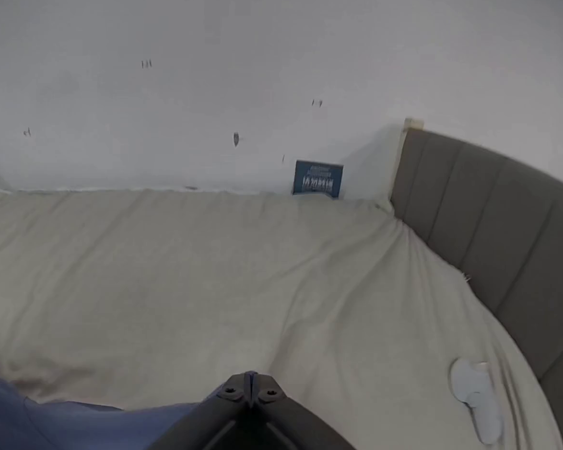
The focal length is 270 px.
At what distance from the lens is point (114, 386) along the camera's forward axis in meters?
0.23

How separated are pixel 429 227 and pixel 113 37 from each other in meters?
1.22

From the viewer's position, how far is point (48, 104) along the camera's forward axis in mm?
802

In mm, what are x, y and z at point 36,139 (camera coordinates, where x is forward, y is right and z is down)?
(849, -1064, -434)

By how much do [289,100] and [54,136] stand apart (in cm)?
97.9

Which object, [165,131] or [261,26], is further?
[165,131]

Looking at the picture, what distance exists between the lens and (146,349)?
0.29 meters

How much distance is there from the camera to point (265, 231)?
0.65m

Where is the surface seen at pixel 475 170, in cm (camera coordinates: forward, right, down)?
(50.1, 42.5, -13.1)

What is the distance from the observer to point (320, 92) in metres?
0.90

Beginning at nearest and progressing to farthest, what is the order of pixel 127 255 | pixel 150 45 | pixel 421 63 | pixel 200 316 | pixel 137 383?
pixel 137 383 < pixel 200 316 < pixel 127 255 < pixel 150 45 < pixel 421 63

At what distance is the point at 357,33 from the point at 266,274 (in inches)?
35.22

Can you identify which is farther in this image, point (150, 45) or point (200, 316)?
point (150, 45)

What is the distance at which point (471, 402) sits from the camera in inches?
9.78

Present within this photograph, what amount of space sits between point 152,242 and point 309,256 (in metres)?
0.33

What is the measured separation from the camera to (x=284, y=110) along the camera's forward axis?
3.005 ft

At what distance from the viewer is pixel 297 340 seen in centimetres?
33.6

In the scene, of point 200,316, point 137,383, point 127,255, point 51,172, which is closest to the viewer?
point 137,383

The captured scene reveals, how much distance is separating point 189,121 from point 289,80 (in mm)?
380

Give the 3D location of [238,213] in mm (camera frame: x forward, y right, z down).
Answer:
(739, -118, -32)

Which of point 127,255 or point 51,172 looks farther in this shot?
point 51,172

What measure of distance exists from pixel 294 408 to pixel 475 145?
2.193 ft

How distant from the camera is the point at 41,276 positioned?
0.38 metres
